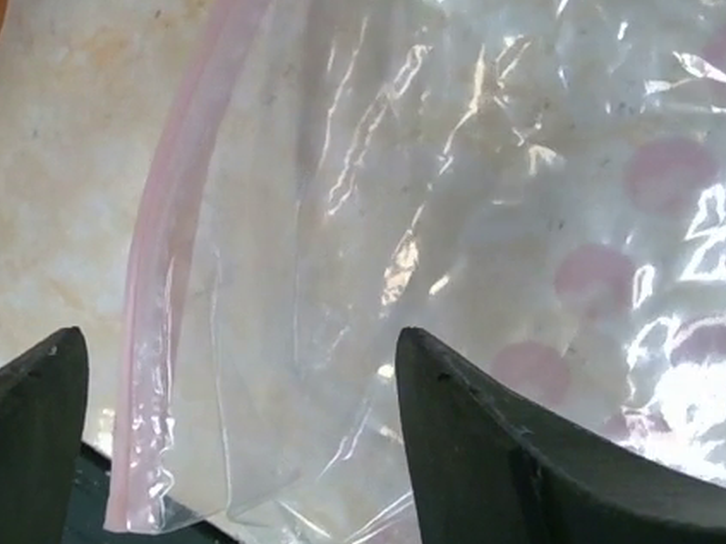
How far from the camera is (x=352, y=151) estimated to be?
273 mm

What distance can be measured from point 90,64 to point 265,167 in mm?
92

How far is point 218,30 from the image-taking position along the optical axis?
27.5 cm

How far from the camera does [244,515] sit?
0.321 metres

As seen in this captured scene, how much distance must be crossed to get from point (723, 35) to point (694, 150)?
0.113ft

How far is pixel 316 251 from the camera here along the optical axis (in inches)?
11.26

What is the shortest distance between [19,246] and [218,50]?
0.139m

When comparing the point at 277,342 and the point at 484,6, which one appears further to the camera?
the point at 277,342

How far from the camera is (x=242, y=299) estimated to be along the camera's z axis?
0.300 meters

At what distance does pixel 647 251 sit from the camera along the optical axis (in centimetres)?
25.1

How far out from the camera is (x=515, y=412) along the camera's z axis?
0.341ft

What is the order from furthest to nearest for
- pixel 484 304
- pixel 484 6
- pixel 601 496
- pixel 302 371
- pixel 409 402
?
pixel 302 371
pixel 484 304
pixel 484 6
pixel 409 402
pixel 601 496

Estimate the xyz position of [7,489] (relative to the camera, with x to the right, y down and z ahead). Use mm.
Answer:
(-47, 29, 94)

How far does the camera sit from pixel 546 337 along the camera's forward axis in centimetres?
26.6

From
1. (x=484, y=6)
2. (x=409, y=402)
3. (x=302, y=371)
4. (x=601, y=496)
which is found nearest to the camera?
(x=601, y=496)

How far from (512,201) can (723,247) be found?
2.53 inches

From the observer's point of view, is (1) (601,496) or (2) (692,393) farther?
(2) (692,393)

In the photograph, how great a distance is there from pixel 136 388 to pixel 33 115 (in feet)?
0.529

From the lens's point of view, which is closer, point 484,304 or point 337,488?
point 484,304

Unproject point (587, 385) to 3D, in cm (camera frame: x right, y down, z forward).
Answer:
(7.5, 3.8, 26.6)

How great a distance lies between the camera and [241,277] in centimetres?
29.8

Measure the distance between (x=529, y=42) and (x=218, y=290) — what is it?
0.151 meters

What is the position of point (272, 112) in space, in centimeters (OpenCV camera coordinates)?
(-3.5, -6.1, 27.9)
